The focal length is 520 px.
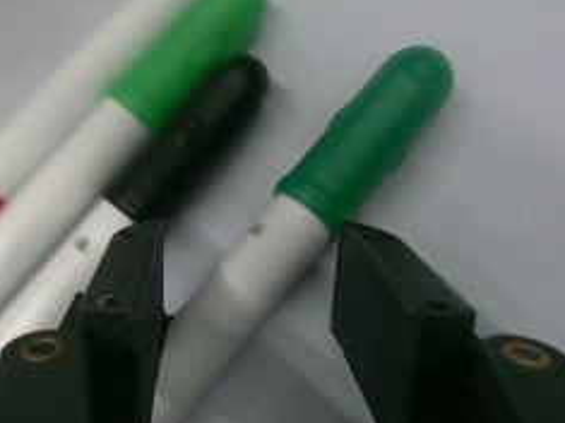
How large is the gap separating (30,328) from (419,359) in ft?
0.245

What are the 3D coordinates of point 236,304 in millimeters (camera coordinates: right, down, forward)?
(-9, 18, 101)

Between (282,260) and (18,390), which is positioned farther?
(282,260)

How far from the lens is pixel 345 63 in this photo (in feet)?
0.433

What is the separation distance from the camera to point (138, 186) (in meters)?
0.108

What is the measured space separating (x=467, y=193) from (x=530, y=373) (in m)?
0.061

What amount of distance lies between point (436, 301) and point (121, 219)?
0.211 ft

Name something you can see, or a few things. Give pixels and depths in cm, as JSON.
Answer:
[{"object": "dark-green marker", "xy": [304, 210], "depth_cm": 10.7}]

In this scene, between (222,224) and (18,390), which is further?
(222,224)

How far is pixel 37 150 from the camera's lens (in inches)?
4.43

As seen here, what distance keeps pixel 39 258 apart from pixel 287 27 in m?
0.083

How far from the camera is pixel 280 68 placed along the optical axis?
132mm

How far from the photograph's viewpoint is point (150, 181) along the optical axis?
0.355 feet

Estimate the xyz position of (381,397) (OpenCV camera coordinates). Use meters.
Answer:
(0.014, 0.028, 0.079)

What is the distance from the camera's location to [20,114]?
115mm

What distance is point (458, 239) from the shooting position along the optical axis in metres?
0.118

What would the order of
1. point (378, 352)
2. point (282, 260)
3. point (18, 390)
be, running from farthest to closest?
point (282, 260) > point (378, 352) > point (18, 390)

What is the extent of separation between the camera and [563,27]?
0.134 m
